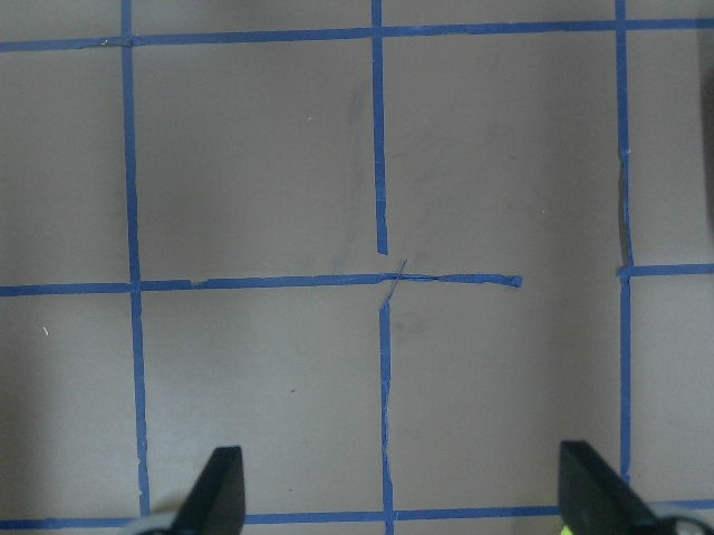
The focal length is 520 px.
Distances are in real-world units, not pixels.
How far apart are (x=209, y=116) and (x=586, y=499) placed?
471 millimetres

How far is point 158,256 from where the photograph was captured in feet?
1.659

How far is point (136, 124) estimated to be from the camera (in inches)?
19.75

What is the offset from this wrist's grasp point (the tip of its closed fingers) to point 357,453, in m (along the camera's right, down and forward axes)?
(-0.013, 0.124, 0.350)

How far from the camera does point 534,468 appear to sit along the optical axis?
1.675 ft

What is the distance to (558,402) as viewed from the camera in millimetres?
509

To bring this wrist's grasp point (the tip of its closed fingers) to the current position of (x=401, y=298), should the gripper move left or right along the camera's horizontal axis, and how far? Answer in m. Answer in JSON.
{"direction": "right", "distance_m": 0.029}

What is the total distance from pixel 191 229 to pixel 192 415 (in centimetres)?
18.3

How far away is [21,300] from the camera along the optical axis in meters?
0.507

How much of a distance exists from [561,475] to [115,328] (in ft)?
1.535

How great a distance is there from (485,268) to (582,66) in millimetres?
216

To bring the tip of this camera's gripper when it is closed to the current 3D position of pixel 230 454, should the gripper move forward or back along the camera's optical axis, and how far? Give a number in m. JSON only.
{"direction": "back", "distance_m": 0.020}

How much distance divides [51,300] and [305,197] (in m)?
0.269

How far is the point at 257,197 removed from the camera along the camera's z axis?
50.4cm

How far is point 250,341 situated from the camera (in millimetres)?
508

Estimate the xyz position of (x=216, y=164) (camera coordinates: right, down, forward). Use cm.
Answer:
(-13.7, -10.2, 50.3)

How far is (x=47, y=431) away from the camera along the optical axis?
1.676ft

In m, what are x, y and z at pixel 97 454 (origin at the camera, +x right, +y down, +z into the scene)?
(-0.258, 0.184, 0.511)

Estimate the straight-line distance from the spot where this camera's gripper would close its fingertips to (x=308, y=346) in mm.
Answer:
353

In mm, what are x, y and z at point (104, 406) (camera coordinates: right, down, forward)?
(-251, 135, 510)

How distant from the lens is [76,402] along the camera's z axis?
1.673 feet

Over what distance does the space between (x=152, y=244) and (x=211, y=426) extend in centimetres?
18.8
